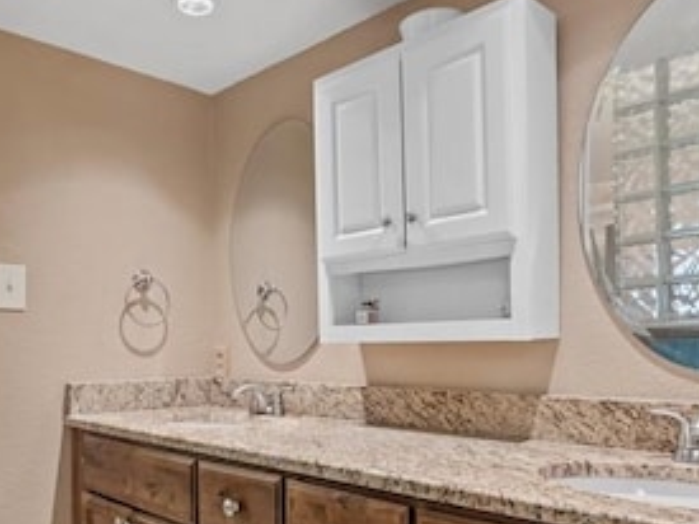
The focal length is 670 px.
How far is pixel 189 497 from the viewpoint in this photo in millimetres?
1498

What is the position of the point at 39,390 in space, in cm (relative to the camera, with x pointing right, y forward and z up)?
(-95, 190, -39)

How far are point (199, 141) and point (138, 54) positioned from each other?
40 cm

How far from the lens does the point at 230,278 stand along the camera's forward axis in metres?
2.41

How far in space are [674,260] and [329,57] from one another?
47.1 inches

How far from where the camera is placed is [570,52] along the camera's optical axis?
5.47ft

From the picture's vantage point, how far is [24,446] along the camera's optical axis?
6.07 feet

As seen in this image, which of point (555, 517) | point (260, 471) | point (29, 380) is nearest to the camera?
point (555, 517)

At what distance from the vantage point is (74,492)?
1932mm

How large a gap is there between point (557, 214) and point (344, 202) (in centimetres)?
54

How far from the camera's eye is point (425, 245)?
1678 millimetres

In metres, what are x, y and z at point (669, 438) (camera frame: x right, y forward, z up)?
(0.62, 1.38, -0.36)

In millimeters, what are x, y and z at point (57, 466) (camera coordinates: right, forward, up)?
(-913, 1920, -638)

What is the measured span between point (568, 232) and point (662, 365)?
0.35 meters

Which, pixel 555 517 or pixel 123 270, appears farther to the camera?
pixel 123 270

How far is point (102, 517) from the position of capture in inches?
70.2

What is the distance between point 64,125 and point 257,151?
0.65 metres

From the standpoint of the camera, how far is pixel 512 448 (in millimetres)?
1452

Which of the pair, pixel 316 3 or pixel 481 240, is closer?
pixel 481 240

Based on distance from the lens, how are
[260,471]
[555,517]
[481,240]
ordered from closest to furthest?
[555,517] < [260,471] < [481,240]

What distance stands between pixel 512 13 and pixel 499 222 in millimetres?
444

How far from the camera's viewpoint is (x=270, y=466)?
4.34 ft

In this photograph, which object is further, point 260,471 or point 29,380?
point 29,380
